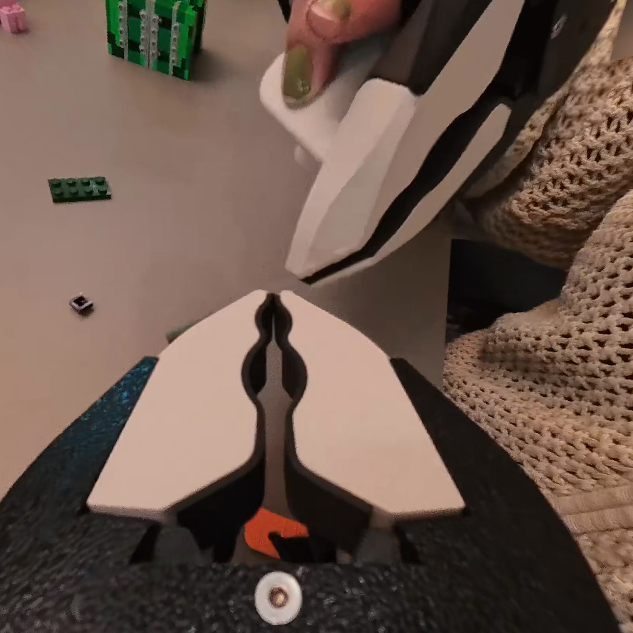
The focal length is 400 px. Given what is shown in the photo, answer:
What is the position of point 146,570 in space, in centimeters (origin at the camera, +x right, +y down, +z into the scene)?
(-2.2, 3.3, 4.9)

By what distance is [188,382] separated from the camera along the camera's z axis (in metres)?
0.085

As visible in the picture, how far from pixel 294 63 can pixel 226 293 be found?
135mm

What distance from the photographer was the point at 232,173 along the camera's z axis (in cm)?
28.6

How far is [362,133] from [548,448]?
18.5 cm

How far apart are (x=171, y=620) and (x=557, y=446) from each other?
0.683 feet

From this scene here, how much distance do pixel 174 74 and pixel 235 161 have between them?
0.357 feet

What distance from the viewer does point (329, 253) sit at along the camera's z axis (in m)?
0.117

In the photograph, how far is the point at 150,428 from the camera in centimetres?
7.4

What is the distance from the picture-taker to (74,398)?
0.165 meters

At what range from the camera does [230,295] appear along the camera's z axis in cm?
22.7

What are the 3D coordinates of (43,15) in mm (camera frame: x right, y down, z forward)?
(-225, -247, 305)

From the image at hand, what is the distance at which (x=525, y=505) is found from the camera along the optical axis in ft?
0.224

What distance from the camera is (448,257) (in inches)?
12.83

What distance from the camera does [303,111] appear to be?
4.70 inches

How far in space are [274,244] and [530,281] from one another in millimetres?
299

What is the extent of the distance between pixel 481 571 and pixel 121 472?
58 mm

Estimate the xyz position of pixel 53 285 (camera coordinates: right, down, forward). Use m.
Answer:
(-0.136, -0.016, 0.189)
